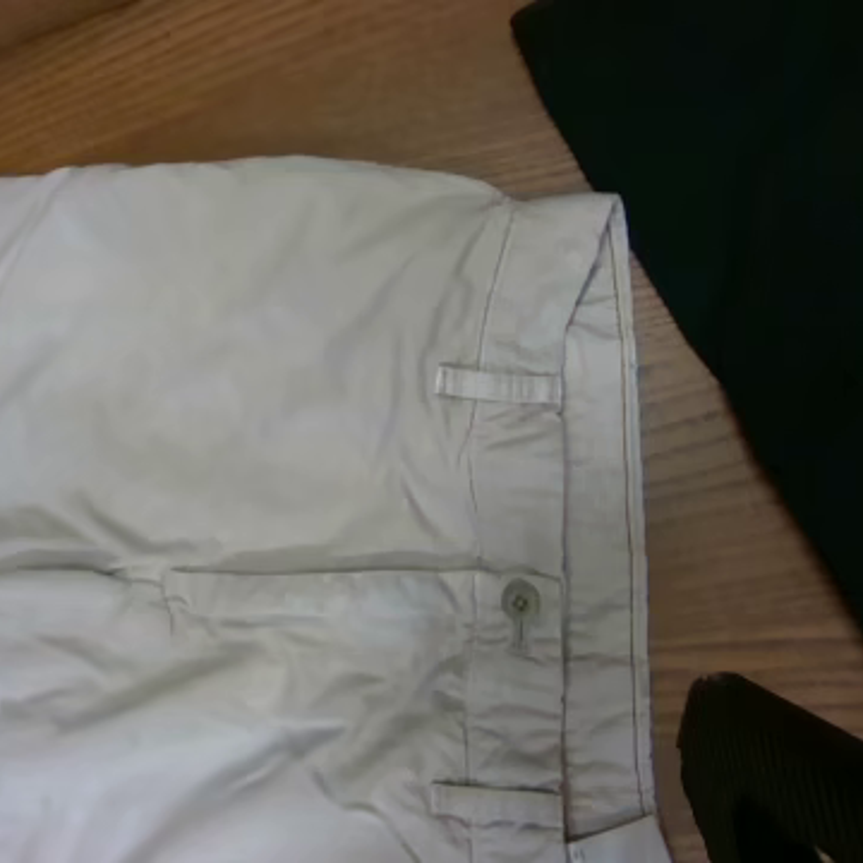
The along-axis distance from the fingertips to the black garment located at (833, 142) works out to 27 centimeters.
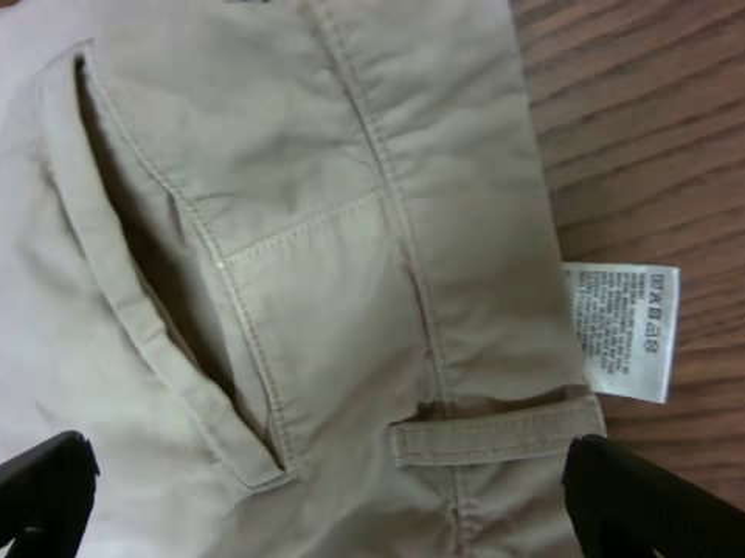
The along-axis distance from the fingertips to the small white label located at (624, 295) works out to 7 centimeters.
